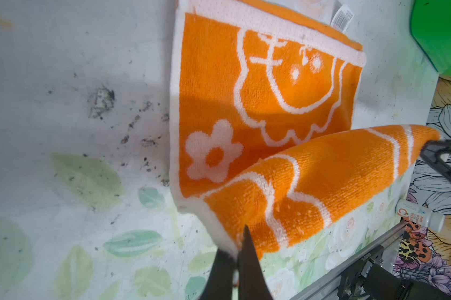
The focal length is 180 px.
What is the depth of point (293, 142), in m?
0.193
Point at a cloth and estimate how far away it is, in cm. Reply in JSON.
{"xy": [266, 71], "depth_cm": 16.0}
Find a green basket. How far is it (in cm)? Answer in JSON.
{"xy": [442, 35], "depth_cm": 30.2}
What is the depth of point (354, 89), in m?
0.244
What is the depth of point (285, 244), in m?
0.107
